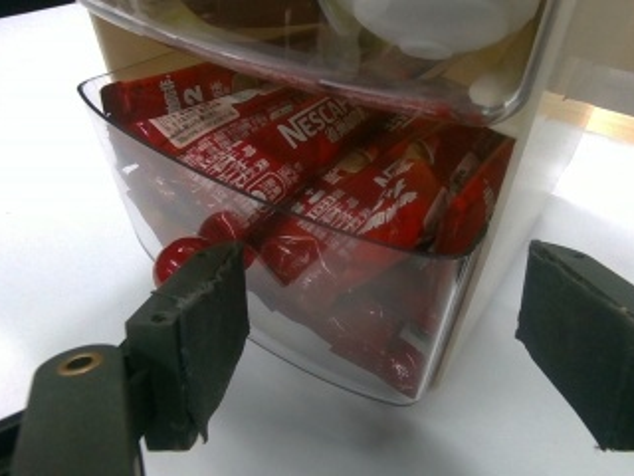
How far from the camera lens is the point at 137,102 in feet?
0.447

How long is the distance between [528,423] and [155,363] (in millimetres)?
122

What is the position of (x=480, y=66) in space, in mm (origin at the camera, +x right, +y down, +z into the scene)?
(29, -30, 73)

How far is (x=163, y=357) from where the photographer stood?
0.067 meters

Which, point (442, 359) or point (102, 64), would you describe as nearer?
point (442, 359)

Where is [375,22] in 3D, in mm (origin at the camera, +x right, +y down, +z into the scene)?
(10, -36, 72)

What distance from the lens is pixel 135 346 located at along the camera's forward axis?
6.7 cm

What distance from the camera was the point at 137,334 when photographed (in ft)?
0.217

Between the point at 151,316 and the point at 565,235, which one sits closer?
the point at 151,316

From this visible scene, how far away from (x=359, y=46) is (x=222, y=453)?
0.118 m

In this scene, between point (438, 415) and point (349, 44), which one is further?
point (438, 415)

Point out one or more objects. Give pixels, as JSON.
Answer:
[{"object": "clear drawer", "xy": [333, 306]}, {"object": "red drawer knob", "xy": [175, 256]}]

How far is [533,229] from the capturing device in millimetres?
201

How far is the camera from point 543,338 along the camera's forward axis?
0.086m

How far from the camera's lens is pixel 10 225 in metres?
0.208

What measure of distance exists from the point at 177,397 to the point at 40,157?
236 mm

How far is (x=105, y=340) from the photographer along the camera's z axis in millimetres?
161
